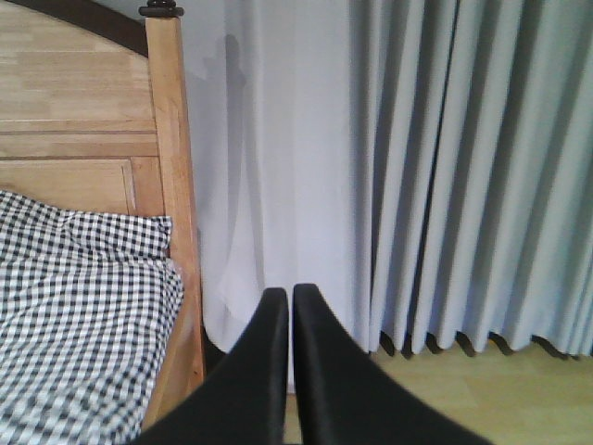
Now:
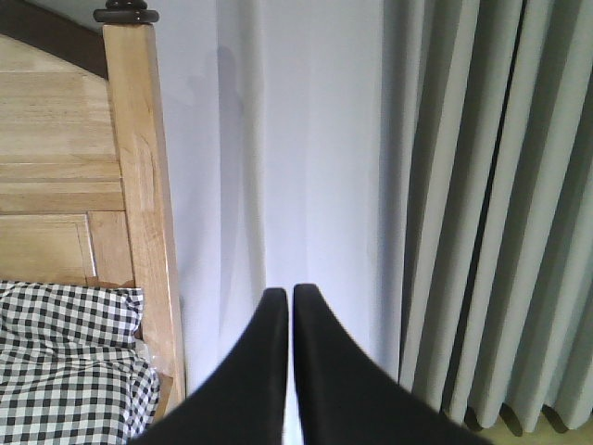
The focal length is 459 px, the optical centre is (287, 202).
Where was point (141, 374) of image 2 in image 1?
[171, 277]
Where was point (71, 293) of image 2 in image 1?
[118, 219]
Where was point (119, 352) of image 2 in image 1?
[154, 261]
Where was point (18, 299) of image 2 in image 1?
[79, 222]
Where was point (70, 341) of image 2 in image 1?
[119, 252]
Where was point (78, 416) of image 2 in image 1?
[132, 290]
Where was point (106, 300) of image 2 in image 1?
[143, 225]
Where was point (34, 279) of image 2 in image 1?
[89, 209]
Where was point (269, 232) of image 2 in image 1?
[265, 176]
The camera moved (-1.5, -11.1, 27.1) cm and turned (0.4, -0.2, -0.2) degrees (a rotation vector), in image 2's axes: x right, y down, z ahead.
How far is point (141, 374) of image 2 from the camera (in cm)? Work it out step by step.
Same point in image 1: (171, 277)
Lens distortion: small
With the camera's turn undone = (171, 277) rotated by (-0.4, 0.2, 0.2) degrees = (172, 280)
Shift in y = 280 - 374 = -94 px
Pixels from centre = 280 - 202 = 78 px
Depth = (focal length × move down - pixels from centre × move ahead) / shift = (459 × (-11.1) - 78 × 27.1) / (-94) = (-5094.9 - 2113.8) / (-94) = -7208.7 / (-94) = 76.7 cm
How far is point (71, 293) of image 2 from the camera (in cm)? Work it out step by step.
Same point in image 1: (118, 219)
Lens distortion: small
With the camera's turn undone = (118, 219) rotated by (-0.4, 0.2, 0.2) degrees = (120, 222)
Shift in y = 222 - 293 = -71 px
Pixels from centre = 222 - 202 = 20 px
Depth = (focal length × move down - pixels from centre × move ahead) / shift = (459 × (-11.1) - 20 × 27.1) / (-71) = (-5094.9 - 542) / (-71) = -5636.9 / (-71) = 79.4 cm
